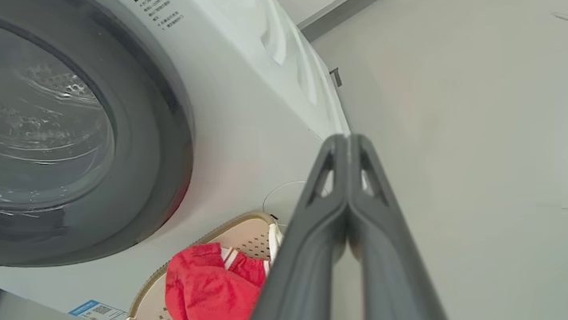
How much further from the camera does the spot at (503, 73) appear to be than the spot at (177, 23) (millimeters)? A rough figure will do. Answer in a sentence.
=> Along the optical axis, the spot at (503, 73) is offset behind the spot at (177, 23) by 213 mm.
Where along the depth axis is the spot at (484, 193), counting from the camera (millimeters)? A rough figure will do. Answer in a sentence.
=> From the lens, the spot at (484, 193) is about 553 mm away.
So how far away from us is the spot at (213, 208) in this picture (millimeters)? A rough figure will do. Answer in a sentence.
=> In this image, the depth of the spot at (213, 208) is roughly 637 mm.
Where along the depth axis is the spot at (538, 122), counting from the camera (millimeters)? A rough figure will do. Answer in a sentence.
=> The spot at (538, 122) lies at roughly 561 mm from the camera.
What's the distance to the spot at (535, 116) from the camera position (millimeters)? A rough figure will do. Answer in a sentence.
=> Along the camera's viewing axis, the spot at (535, 116) is 571 mm out.
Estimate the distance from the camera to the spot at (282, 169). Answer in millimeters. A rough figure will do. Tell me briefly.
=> The spot at (282, 169) sits 602 mm from the camera.
